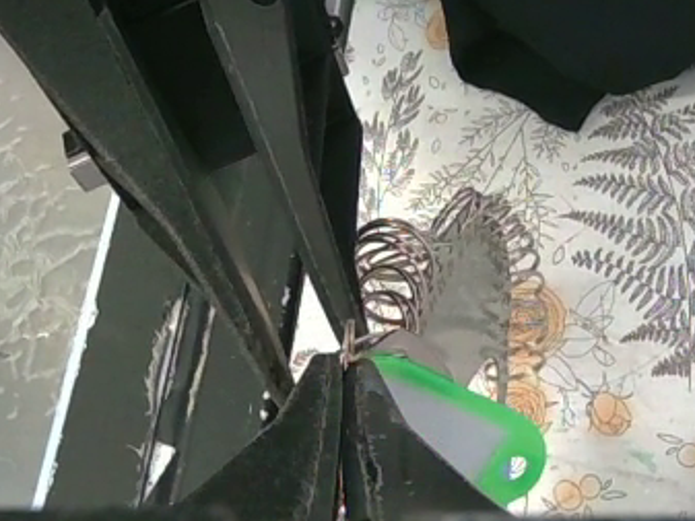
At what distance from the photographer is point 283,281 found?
0.424 m

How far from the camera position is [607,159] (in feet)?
1.267

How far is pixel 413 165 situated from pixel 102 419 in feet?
0.698

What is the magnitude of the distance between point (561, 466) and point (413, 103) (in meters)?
0.205

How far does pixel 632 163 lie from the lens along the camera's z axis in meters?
0.382

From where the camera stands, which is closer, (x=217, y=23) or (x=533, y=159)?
(x=217, y=23)

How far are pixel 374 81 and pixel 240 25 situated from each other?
30.0 centimetres

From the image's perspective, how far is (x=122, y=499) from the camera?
40.7 centimetres

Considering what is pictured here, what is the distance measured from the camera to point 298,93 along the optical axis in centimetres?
16.4

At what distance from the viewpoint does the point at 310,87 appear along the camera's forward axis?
0.192m

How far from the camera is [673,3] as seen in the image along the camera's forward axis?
0.362m

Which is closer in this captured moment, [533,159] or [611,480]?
[611,480]

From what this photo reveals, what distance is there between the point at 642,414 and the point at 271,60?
249mm

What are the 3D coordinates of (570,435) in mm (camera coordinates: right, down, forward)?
(96, 76, 346)

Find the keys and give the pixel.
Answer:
[477, 433]

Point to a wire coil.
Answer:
[434, 276]

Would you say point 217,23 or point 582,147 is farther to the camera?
point 582,147

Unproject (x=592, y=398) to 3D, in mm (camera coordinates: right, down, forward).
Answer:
(106, 60, 348)

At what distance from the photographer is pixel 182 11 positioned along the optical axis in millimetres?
183
